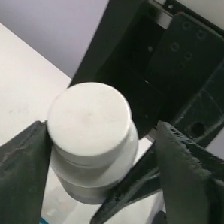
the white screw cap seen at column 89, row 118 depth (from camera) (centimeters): 13
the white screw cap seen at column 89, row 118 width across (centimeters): 4
